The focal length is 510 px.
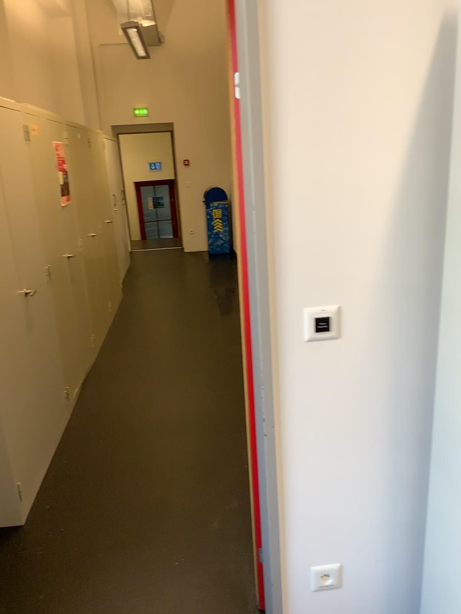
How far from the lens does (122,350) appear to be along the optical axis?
4402 mm

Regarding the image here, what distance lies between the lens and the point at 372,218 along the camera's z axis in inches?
49.1

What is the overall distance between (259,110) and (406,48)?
36 centimetres

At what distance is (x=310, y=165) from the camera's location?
1.20 m

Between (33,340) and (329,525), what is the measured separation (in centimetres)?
180

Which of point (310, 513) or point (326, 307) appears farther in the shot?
point (310, 513)

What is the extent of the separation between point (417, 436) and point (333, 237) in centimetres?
63

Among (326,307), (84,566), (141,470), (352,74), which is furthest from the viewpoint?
(141,470)

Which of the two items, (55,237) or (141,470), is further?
(55,237)

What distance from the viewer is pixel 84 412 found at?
3.33m

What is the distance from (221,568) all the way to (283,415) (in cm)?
101

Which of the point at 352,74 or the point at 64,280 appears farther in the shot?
the point at 64,280

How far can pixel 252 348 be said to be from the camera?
4.93 ft

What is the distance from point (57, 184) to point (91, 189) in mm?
1382

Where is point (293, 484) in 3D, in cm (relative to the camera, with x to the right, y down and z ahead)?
(18, 52, 143)

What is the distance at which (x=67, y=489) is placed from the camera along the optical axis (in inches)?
100

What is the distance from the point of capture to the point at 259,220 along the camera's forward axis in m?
1.22

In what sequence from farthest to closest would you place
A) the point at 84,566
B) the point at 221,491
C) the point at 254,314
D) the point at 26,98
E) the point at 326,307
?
the point at 26,98, the point at 221,491, the point at 84,566, the point at 254,314, the point at 326,307

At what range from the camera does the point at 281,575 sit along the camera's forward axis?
1493 mm

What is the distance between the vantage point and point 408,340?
1345mm

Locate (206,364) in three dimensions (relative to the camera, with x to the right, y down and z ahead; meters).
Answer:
(-0.18, 0.51, 4.02)

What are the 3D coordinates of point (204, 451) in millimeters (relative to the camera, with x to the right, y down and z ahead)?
(-140, 835, 2830)

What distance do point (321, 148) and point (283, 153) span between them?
3.6 inches
